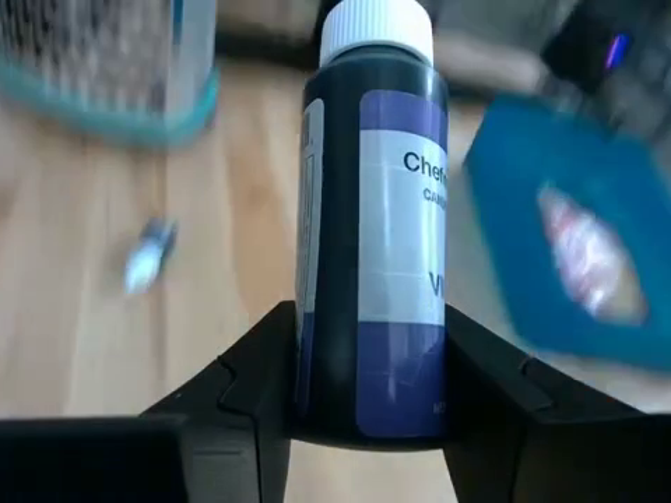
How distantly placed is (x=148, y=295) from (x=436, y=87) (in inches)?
8.77

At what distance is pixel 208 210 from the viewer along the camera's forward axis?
0.321 meters

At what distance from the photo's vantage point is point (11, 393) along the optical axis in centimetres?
20.8

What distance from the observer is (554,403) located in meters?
0.062

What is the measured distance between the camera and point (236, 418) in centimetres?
5.7

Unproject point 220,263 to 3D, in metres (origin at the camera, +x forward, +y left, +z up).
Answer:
(0.296, 0.076, -0.008)

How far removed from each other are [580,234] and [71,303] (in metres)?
0.416

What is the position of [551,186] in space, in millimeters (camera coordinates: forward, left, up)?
(516, -243, 73)

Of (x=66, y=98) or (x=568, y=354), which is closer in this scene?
(x=66, y=98)

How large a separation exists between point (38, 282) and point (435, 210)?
244mm

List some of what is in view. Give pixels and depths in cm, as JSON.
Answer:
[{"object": "bottle", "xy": [368, 210], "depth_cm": 8.3}]

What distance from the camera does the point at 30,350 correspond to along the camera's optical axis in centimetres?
22.3

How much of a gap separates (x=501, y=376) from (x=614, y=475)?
24mm

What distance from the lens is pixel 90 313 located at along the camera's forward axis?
0.245 meters

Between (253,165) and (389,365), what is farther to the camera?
(253,165)

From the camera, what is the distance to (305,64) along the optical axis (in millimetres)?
472

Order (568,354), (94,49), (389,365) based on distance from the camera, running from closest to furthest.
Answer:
(389,365), (94,49), (568,354)

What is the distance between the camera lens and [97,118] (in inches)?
12.37
